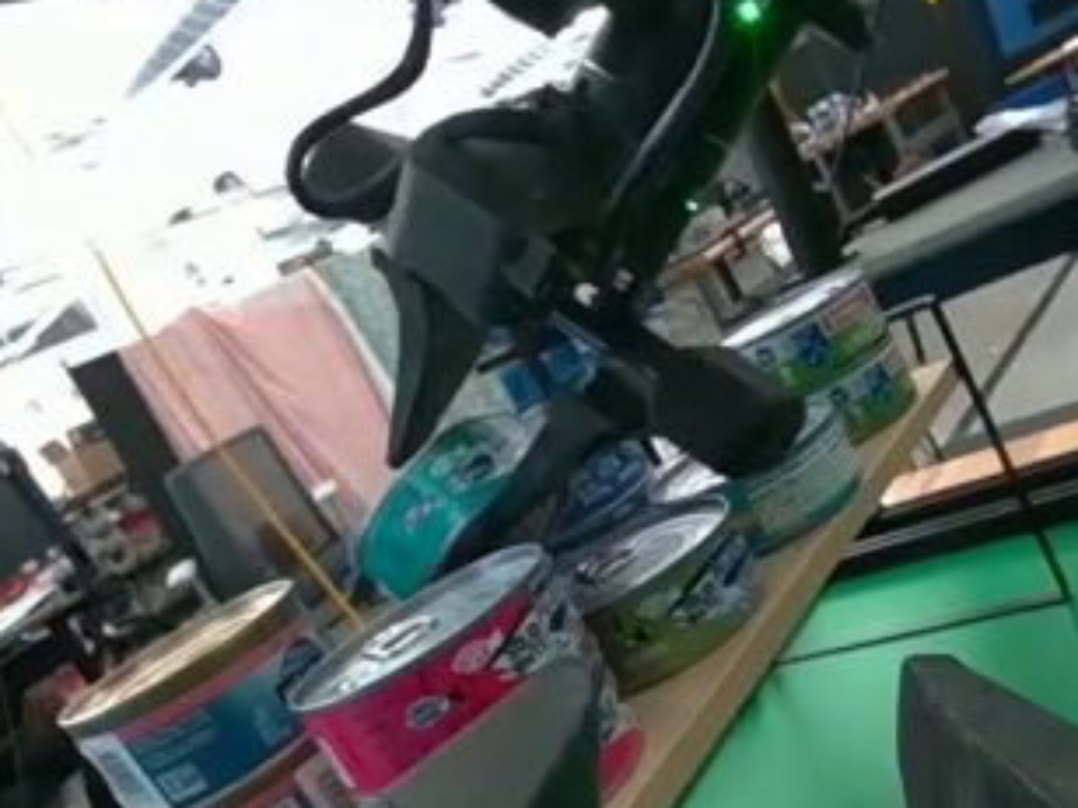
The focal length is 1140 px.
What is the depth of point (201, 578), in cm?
427.5
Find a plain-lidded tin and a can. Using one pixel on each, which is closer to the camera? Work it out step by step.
Plain-lidded tin: at (442, 655), depth: about 29.5 cm
Can: at (187, 718), depth: about 34.8 cm
Compare the depths: 29.5 < 34.8
Answer: plain-lidded tin
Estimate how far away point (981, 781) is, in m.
0.085
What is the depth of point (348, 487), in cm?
521.8
